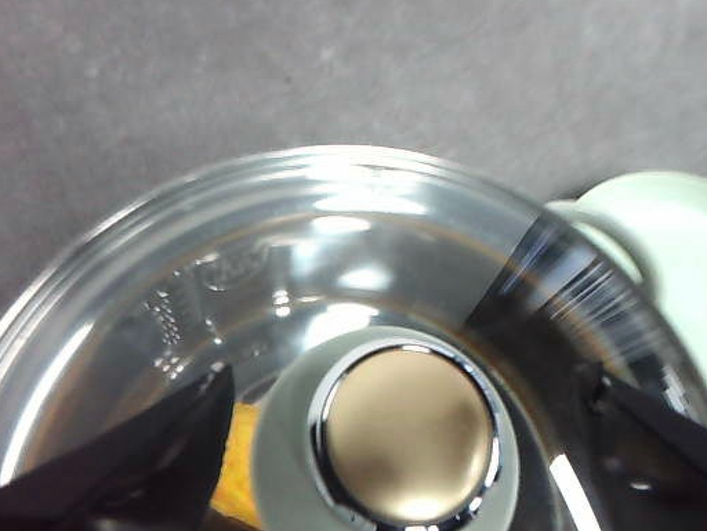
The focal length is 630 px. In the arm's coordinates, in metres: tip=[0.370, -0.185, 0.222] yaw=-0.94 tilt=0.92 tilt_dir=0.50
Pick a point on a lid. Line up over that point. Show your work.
Lid: pixel (297, 242)
Going straight down, the gripper lands at: (393, 406)
Gap right in the picture: about -0.028 m
Gap up in the picture: about 0.087 m
Picture right, in the arm's axes = (cos(yaw), sin(yaw)) = (cos(-0.94), sin(-0.94)) = (0.590, -0.808)
Picture up, in the arm's axes = (-sin(yaw), cos(yaw)) = (0.808, 0.590)
Move = gap right * picture right + gap up * picture up = -0.028 * (0.590, -0.808) + 0.087 * (0.808, 0.590) = (0.054, 0.074) m
Goal = tip + move = (0.370, -0.185) + (0.054, 0.074) = (0.424, -0.111) m
Length of the move = sqrt(0.054^2 + 0.074^2) = 0.092 m
Already lined up (within 0.02 m)? 0.092 >= 0.02, so no
